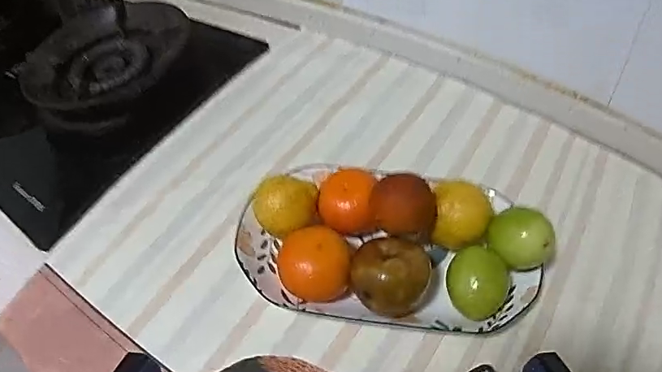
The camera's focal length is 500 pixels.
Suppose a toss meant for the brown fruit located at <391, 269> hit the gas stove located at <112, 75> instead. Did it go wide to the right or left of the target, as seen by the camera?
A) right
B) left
B) left

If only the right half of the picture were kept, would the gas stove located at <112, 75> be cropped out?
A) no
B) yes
B) yes

